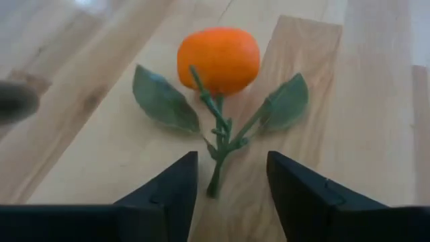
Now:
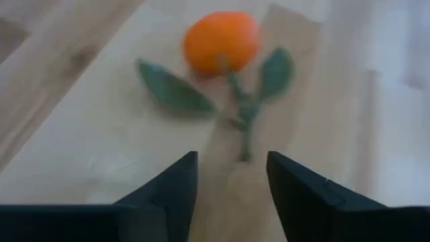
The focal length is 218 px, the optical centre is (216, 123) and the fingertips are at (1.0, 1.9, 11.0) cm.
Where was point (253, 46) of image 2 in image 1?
[253, 64]
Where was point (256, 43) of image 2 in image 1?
[256, 60]
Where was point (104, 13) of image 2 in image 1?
[115, 55]
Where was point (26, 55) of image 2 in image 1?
[46, 103]
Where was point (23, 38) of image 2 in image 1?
[46, 89]
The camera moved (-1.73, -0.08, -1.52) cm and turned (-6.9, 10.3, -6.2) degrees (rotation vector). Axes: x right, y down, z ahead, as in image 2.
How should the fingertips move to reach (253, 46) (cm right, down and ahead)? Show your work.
Same point in image 1: (253, 64)
Lens distortion: small
Without the rotation = (253, 64) rotated by (6.9, -10.3, 6.2) degrees = (222, 38)
Shift in x = 222 - 253 = -31 px
Pixels from centre = 222 - 216 = 6 px
Depth = (focal length * move right - pixels from centre * move ahead) / shift = (218 * (-1.73) - 6 * (-1.52)) / (-31) = (-377.14 - (-9.12)) / (-31) = -368.02 / (-31) = 11.9 cm
Right of the camera = (x - centre x) * depth / focal length = (253 - 216) * 11.9 / 218 = 2.0 cm
Down from the camera = (y - centre y) * depth / focal length = (46 - 123) * 11.9 / 218 = -4.2 cm
Offset = (right, down, depth) - fingertips = (2.0, -4.2, 11.9) - (1.0, 1.9, 11.0) = (1.0, -6.1, 0.9) cm
Would the fingertips close on that exact spot? no
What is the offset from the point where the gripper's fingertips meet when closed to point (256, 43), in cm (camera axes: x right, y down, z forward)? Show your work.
Same point in image 1: (256, 60)
Lens distortion: small
Without the rotation = (256, 60) rotated by (6.9, -10.3, 6.2) degrees = (225, 35)
Shift in x = 225 - 256 = -31 px
Pixels from centre = 225 - 216 = 9 px
Depth = (focal length * move right - pixels from centre * move ahead) / shift = (218 * (-1.73) - 9 * (-1.52)) / (-31) = (-377.14 - (-13.68)) / (-31) = -363.46 / (-31) = 11.7 cm
Right of the camera = (x - centre x) * depth / focal length = (256 - 216) * 11.7 / 218 = 2.1 cm
Down from the camera = (y - centre y) * depth / focal length = (43 - 123) * 11.7 / 218 = -4.3 cm
Offset = (right, down, depth) - fingertips = (2.1, -4.3, 11.7) - (1.0, 1.9, 11.0) = (1.1, -6.2, 0.7) cm
Would the fingertips close on that exact spot? no
